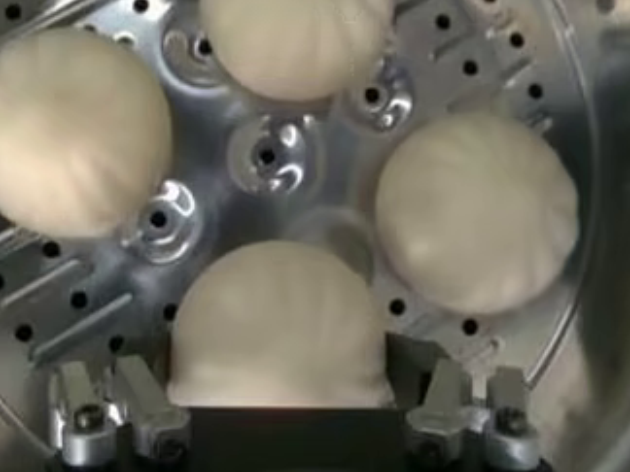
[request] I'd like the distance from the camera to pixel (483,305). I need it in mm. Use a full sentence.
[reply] The z-distance from the camera to pixel (483,305) is 243 millimeters.
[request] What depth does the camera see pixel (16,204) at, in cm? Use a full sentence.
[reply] Pixel (16,204) sits 20.9 centimeters from the camera.
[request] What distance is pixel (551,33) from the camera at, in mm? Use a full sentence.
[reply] The camera sees pixel (551,33) at a depth of 260 millimeters.
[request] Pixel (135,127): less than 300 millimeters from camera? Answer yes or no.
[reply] Yes.
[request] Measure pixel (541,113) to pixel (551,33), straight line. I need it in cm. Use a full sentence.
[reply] From pixel (541,113) to pixel (551,33) it is 3.2 centimeters.
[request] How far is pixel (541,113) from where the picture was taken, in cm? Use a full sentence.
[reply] From the lens, pixel (541,113) is about 26.4 centimeters away.
